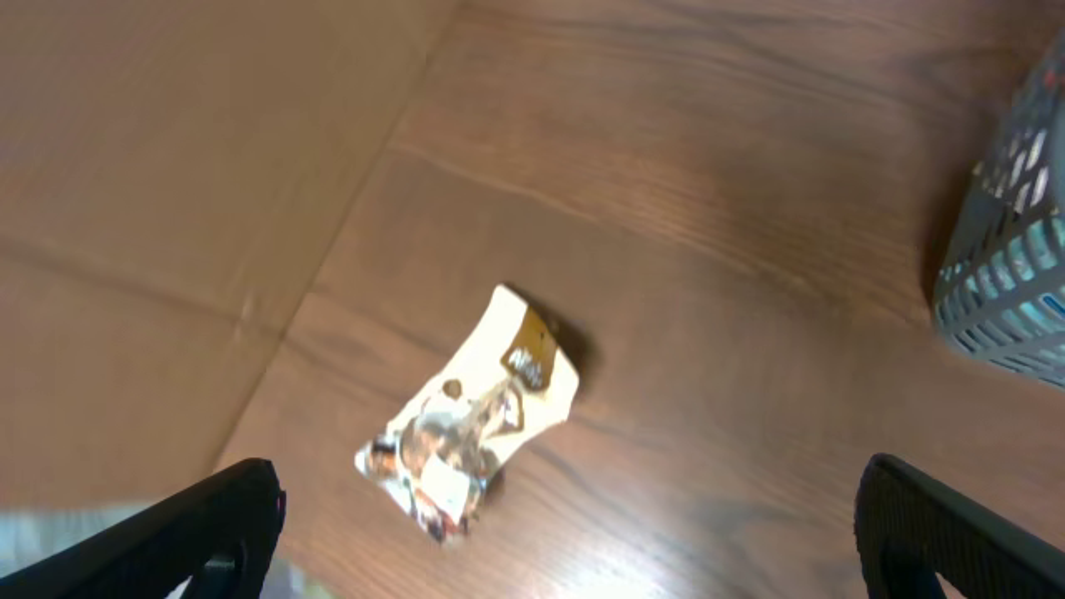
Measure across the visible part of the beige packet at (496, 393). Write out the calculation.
True size ≈ 21.2 cm
Edges: (401, 507), (549, 331)
Size in pixels = √((549 - 401)² + (507 - 331)²) = 230 px
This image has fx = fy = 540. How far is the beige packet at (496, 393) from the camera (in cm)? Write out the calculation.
Distance = focal length × true size / size in pixels = 540 × 21.2 / 230 = 49.8 cm
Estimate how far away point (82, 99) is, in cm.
39.0
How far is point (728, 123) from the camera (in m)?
0.55
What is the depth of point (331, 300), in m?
0.62
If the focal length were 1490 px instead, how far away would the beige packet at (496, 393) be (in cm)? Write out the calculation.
Distance = focal length × true size / size in pixels = 1490 × 21.2 / 230 = 137.3 cm
